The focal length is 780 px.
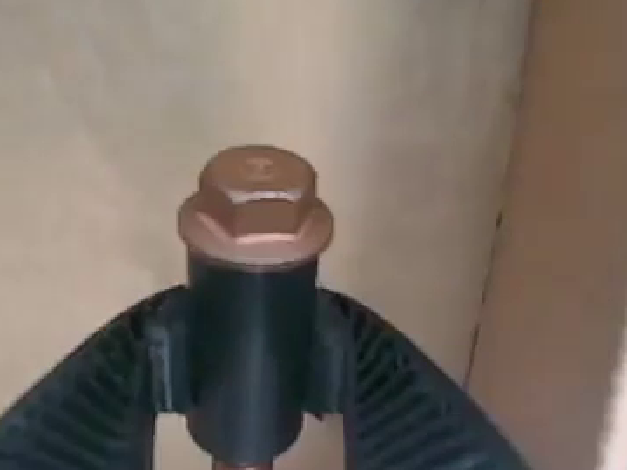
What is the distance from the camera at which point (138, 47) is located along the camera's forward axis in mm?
173

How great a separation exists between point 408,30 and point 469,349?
2.84 inches

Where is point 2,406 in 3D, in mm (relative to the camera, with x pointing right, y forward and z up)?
(-68, 179, -37)

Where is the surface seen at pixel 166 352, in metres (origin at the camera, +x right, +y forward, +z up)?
(-0.020, 0.112, -0.016)

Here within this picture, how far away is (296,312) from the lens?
0.111 metres

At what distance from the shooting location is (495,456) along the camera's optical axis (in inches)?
3.56

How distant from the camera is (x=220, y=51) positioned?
17.2 cm

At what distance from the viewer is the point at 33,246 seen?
6.95 inches

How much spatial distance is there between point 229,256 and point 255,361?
0.057 ft

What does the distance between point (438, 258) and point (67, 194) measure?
0.083 meters

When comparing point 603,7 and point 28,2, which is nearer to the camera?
point 603,7

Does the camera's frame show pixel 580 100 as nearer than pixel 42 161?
Yes

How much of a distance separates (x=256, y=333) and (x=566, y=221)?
0.194ft

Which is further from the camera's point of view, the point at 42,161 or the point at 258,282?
the point at 42,161

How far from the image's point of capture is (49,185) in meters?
0.175

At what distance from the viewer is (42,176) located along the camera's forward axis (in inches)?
6.90

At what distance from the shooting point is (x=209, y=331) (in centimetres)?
11.1

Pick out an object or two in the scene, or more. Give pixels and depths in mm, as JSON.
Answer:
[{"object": "black sleeve", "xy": [246, 310], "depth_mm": 108}, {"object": "bolt", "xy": [256, 206], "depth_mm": 102}]
